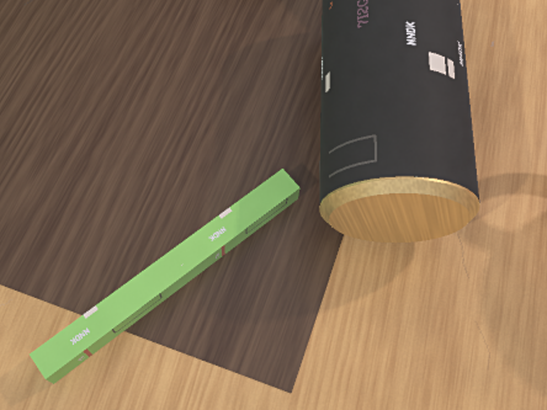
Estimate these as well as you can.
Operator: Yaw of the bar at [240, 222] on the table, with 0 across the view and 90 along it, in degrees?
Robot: 39
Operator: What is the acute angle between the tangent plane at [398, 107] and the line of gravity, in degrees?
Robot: 80
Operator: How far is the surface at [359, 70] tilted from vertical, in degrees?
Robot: 53
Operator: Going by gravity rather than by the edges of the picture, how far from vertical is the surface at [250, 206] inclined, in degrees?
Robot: 90
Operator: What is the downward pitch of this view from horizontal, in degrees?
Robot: 68
